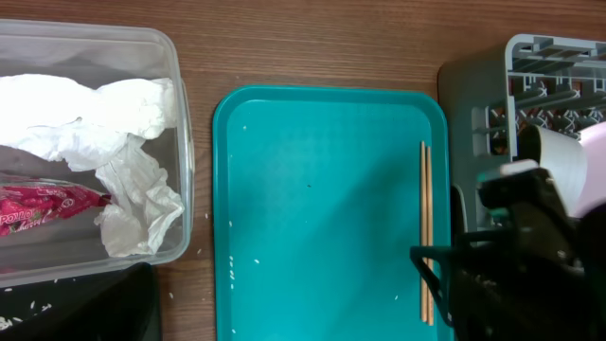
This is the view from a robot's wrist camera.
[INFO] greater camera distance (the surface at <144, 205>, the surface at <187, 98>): the surface at <187, 98>
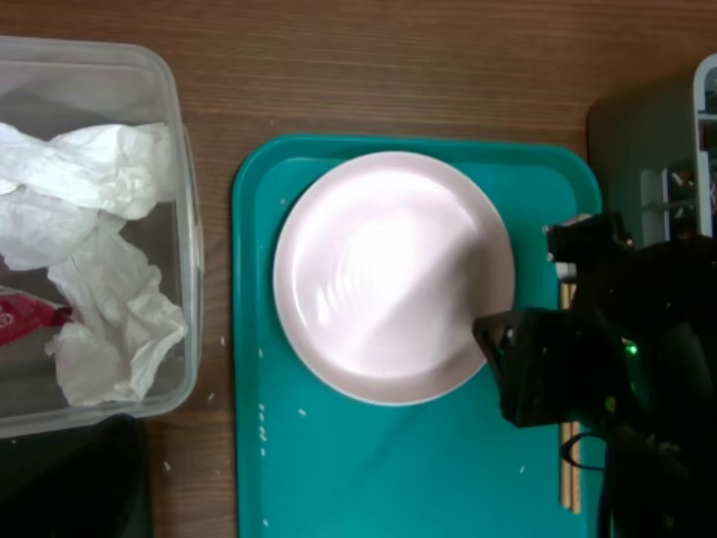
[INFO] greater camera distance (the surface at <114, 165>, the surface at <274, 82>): the surface at <274, 82>
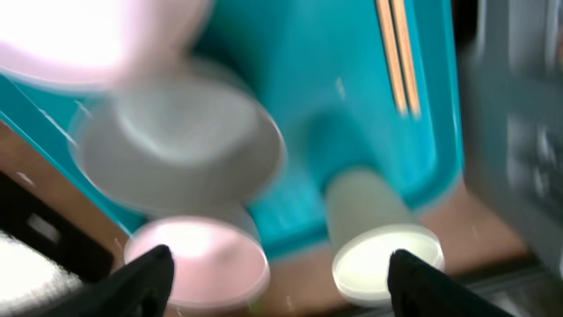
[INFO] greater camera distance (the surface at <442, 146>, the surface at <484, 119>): the surface at <442, 146>
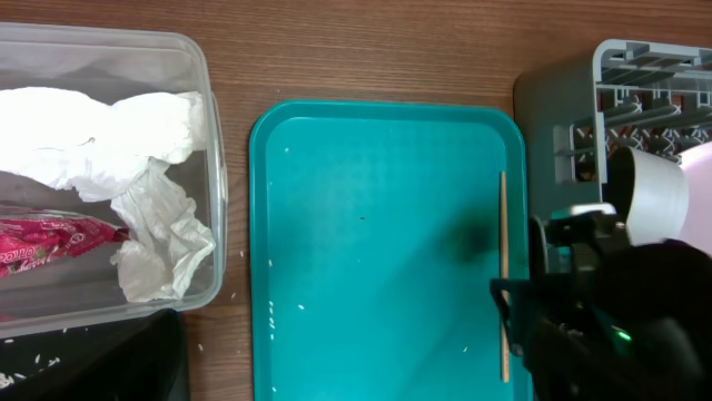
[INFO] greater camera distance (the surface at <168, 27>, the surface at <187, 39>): the surface at <168, 27>
